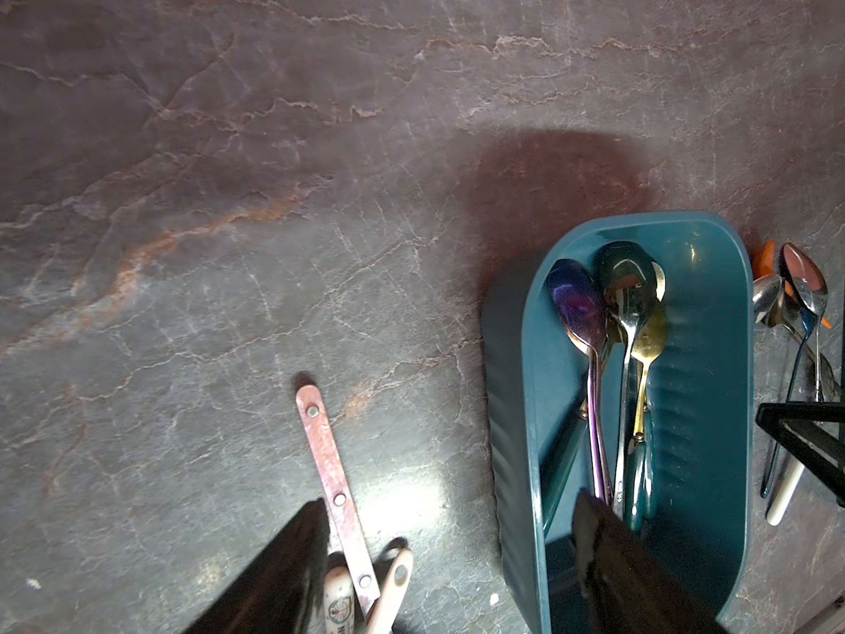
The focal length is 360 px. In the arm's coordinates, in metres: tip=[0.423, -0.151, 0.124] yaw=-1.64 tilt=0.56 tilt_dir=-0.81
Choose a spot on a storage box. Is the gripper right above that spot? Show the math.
Storage box: at (719, 357)
Going straight down, the gripper lands at: (375, 400)
Gap right in the image ≈ 0.211 m
Gap up in the image ≈ 0.015 m
Image right, in the arm's axes = (cos(yaw), sin(yaw)) = (cos(-1.64), sin(-1.64)) = (-0.069, -0.998)
Image up, in the arm's axes = (-sin(yaw), cos(yaw)) = (0.998, -0.069)
Move = gap right × image right + gap up × image up = 0.211 × (-0.069, -0.998) + 0.015 × (0.998, -0.069) = (0.000, -0.212) m
Target = tip + move = (0.423, -0.151) + (0.000, -0.212) = (0.423, -0.363) m
Length of the move = √(0.000² + (-0.212)²) = 0.212 m
Lined up (within 0.02 m)? 0.212 ≥ 0.02, so no
